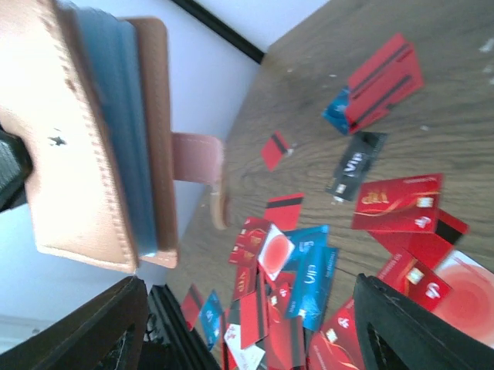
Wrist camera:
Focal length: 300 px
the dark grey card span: 88 millimeters
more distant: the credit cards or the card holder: The credit cards
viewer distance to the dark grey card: 351 millimeters
